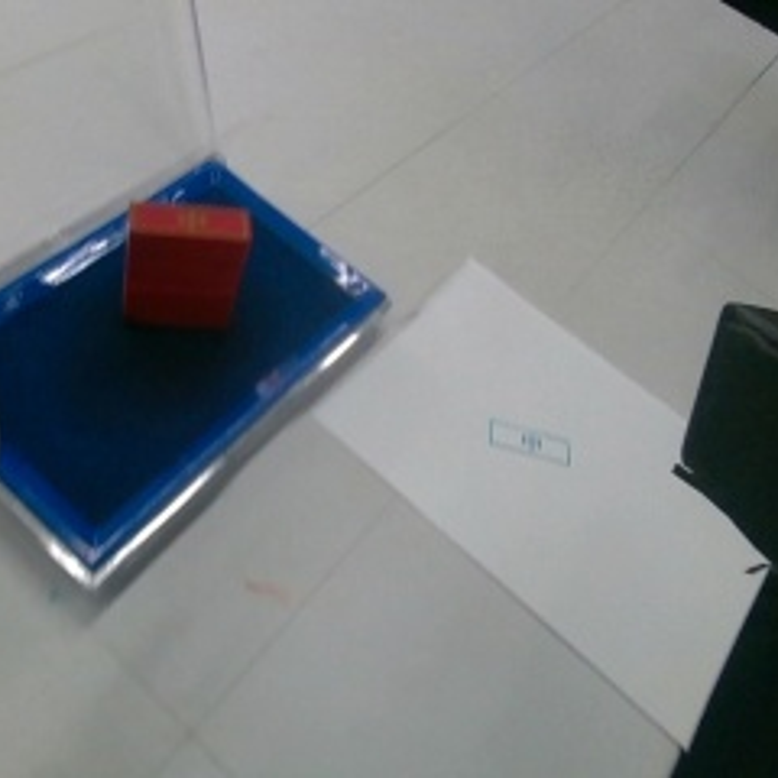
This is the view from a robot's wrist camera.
**Please work out how wide the red block is.
A) 2 cm
B) 3 cm**
B)

**What's the range from the camera to the blue tray?
A) 14 cm
B) 29 cm
C) 10 cm
D) 20 cm**
D)

**hey which is further back, the red block or the blue outlined box
A) the red block
B) the blue outlined box**
B)

